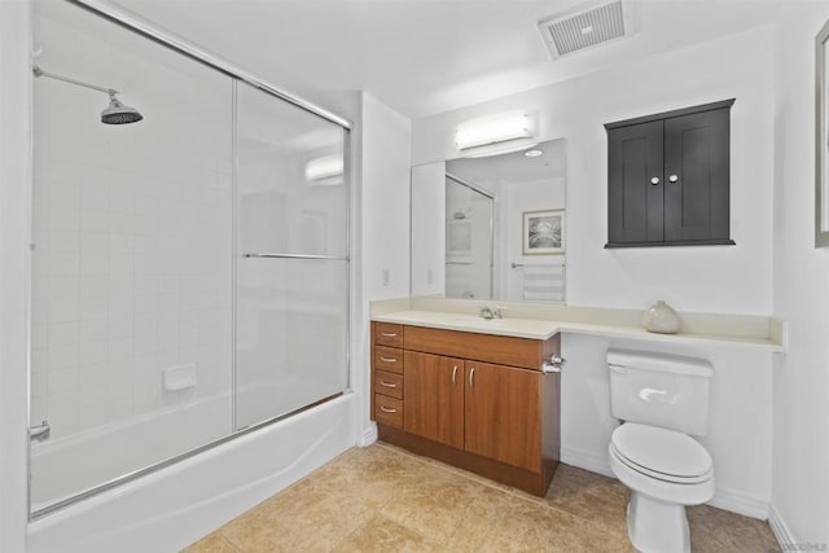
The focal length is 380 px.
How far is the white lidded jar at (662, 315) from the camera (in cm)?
189.7
